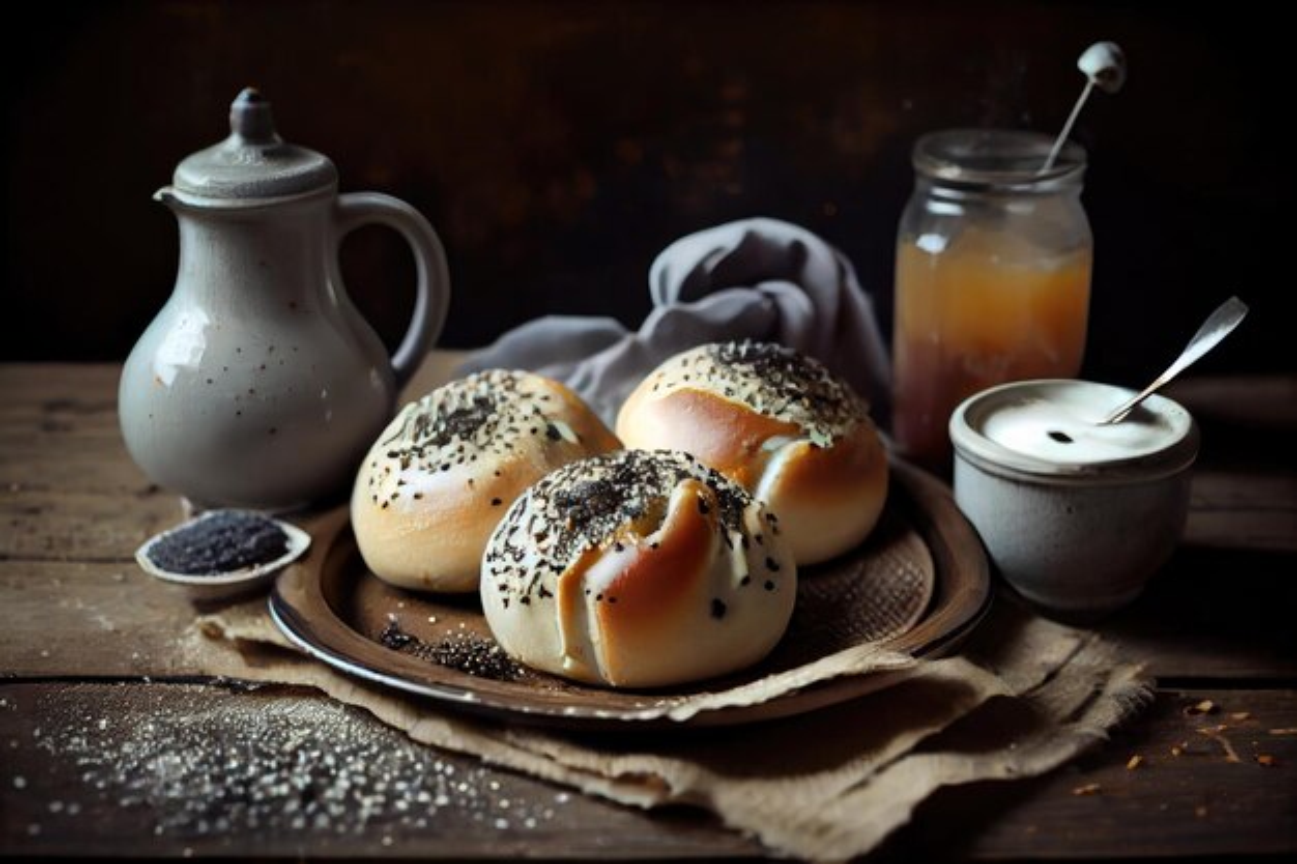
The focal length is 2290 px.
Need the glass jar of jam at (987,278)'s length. about 13.6 centimeters
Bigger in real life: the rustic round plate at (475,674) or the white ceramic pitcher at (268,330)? the rustic round plate
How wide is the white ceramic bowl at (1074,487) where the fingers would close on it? about 9.0 centimeters
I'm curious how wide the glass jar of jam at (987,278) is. about 7.6 centimeters
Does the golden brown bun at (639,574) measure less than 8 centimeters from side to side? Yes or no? no
